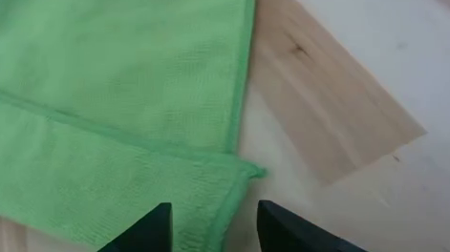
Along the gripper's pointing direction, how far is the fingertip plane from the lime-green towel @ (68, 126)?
7.5 cm
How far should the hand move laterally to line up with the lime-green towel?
left: 7.6 cm
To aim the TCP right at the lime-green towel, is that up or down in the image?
up
